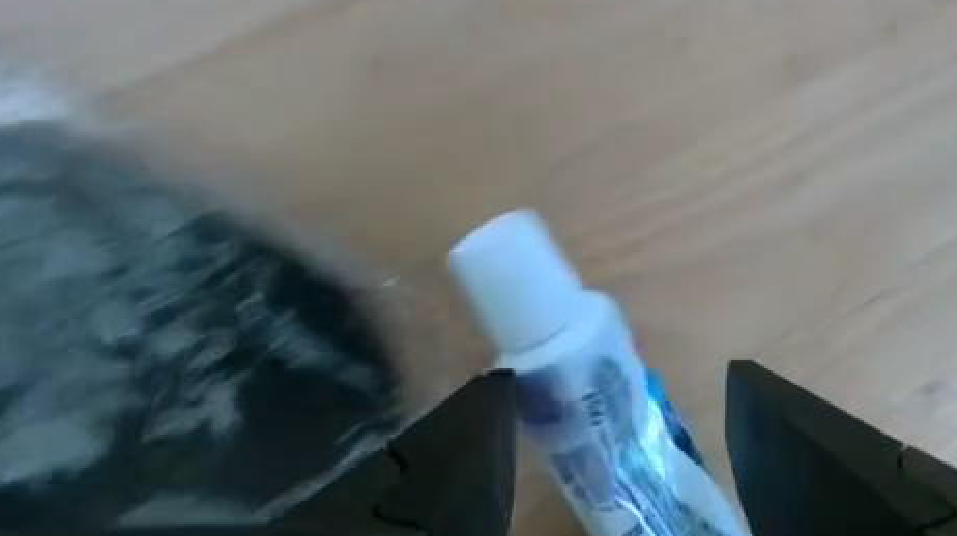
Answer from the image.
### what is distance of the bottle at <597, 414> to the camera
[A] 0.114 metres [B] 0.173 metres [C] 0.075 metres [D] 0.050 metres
A

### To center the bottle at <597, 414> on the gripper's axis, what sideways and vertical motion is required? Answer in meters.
0.003 metres to the left; 0.007 metres down

